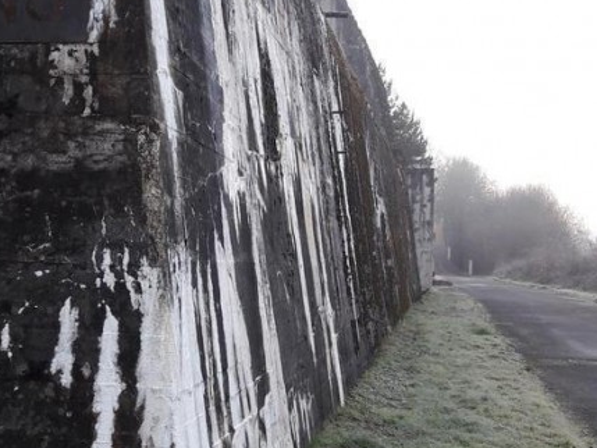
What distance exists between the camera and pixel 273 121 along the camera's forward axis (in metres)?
6.84

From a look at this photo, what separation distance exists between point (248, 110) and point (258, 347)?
1.75 meters

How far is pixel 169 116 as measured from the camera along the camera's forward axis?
403 centimetres

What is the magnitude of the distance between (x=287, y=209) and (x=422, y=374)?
4.91 metres

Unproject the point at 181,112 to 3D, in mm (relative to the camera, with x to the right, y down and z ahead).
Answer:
(-613, -587, 4246)

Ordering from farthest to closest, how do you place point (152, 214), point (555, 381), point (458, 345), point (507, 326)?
1. point (507, 326)
2. point (458, 345)
3. point (555, 381)
4. point (152, 214)

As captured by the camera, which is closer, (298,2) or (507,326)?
(298,2)

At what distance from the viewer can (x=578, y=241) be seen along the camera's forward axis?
58.0 m

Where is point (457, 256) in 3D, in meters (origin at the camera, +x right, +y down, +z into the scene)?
(13.60, 2.87, 72.60)

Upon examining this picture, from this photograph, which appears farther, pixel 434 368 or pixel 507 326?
pixel 507 326

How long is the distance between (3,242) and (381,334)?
34.3ft

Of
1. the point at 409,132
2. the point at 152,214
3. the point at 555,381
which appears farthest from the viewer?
the point at 409,132

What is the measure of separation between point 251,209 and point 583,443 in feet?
14.3

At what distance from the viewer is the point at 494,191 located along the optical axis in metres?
74.9

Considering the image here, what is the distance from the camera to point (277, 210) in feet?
21.4

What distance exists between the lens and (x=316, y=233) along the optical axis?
8408mm

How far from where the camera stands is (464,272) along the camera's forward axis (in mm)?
70693

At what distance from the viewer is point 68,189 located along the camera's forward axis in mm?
3810

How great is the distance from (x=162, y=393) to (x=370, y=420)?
4595 mm

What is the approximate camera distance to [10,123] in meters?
3.90

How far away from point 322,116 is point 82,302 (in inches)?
262

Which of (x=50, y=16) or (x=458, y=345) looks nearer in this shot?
(x=50, y=16)

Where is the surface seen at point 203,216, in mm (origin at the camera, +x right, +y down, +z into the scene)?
(-516, -42, 4415)
